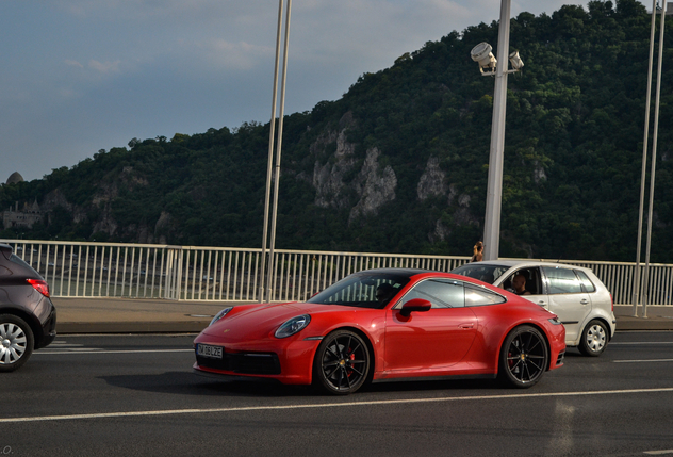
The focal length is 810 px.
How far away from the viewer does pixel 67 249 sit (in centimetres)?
1848

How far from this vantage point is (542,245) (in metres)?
76.9

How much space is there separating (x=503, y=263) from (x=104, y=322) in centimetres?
695

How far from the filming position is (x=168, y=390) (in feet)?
27.2

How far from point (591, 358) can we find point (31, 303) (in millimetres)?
8496

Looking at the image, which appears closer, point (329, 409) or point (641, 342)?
point (329, 409)

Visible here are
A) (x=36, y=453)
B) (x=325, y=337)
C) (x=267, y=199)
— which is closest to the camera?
(x=36, y=453)

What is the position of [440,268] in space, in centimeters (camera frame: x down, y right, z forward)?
(107, 275, 2150)

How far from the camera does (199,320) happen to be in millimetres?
15573

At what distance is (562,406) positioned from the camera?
8.32m

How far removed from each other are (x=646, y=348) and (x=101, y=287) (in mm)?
11786

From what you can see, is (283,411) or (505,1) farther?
(505,1)

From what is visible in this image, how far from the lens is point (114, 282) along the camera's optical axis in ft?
62.7

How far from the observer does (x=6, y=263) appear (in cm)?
928

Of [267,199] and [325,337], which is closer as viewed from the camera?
[325,337]

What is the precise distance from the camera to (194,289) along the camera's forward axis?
19.7 metres

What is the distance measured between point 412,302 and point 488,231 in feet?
35.0

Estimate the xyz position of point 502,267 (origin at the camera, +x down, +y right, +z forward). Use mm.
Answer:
(630, 2648, 12996)

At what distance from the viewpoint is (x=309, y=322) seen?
8172mm

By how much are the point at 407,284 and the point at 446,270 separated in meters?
12.7

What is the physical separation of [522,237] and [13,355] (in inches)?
2759

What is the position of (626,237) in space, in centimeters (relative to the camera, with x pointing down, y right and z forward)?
(75, 2566, 7184)

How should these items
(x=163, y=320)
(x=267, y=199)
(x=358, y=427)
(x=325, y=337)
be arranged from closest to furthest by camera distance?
1. (x=358, y=427)
2. (x=325, y=337)
3. (x=163, y=320)
4. (x=267, y=199)
